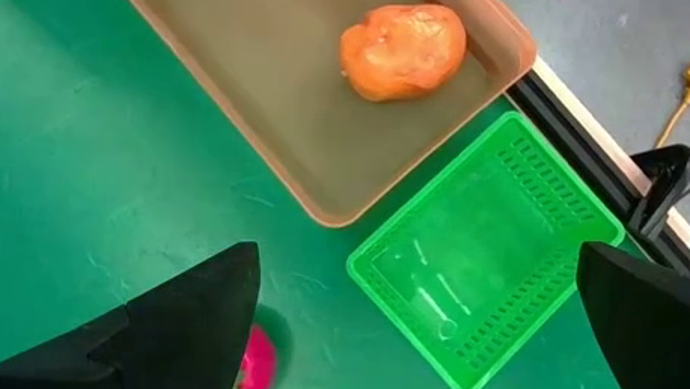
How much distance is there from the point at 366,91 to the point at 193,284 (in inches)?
10.51

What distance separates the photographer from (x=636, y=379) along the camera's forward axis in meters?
0.088

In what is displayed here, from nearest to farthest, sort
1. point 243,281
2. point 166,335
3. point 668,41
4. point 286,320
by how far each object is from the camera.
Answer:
point 166,335 → point 243,281 → point 286,320 → point 668,41

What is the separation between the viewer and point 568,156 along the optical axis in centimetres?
35.9

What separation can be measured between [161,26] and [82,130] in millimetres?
94

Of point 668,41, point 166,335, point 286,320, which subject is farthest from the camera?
point 668,41

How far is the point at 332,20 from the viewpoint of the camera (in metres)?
0.377

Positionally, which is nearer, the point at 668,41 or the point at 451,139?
the point at 451,139

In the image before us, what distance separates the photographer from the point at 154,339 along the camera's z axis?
0.224 ft

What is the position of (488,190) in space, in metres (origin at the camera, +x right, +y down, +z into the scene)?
(0.109, -0.003, 0.361)

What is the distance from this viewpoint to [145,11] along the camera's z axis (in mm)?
348

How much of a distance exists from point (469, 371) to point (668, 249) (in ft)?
0.599

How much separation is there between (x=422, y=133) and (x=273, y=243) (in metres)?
0.137

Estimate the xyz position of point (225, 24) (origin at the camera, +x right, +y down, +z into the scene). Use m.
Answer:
(-0.089, -0.128, 0.375)

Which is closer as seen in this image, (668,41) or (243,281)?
(243,281)

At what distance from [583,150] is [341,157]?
0.183 metres

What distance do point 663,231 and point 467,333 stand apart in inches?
6.60

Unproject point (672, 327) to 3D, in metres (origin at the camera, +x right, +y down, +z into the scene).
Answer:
(0.055, 0.022, 0.077)

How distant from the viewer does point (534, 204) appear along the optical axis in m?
0.358

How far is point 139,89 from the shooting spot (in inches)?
14.47

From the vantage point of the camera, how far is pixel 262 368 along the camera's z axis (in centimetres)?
30.5

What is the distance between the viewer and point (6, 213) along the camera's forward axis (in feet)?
1.165

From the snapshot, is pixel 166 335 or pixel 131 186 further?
pixel 131 186
